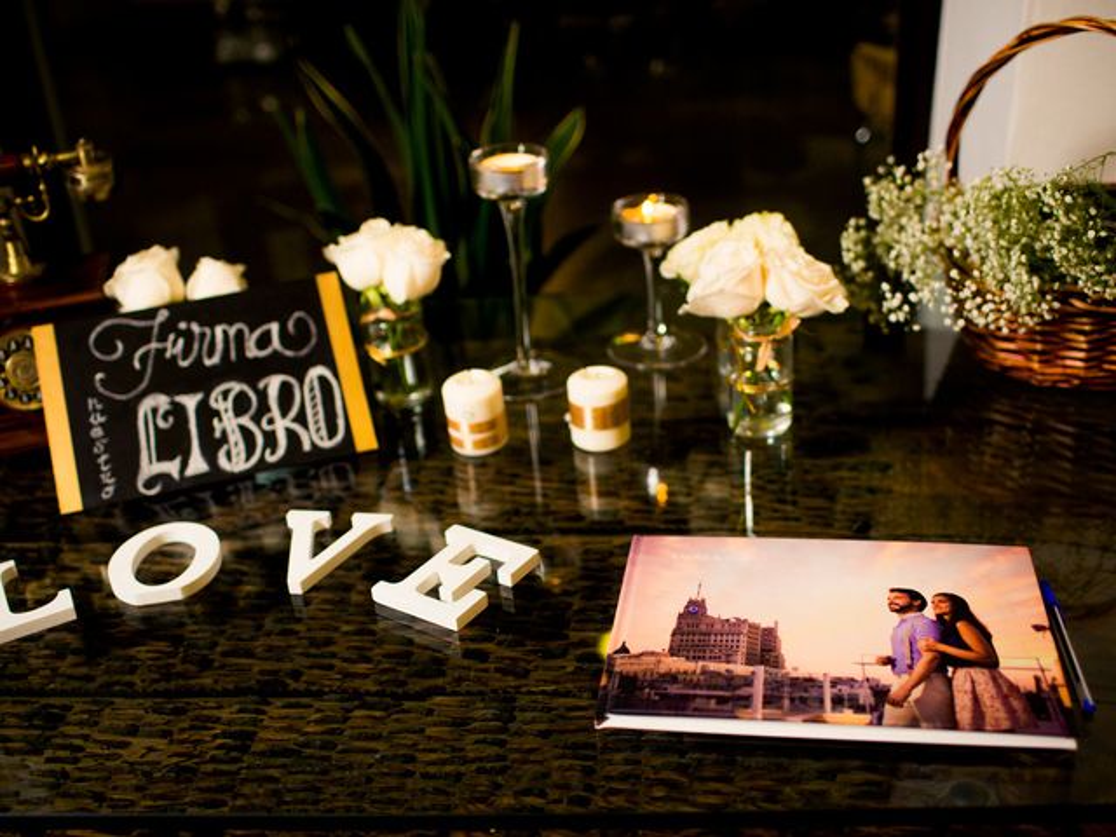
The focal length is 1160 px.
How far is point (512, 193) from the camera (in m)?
1.279
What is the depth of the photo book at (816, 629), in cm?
88.6
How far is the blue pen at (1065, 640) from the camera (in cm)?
85.9
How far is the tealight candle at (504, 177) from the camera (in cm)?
123.1
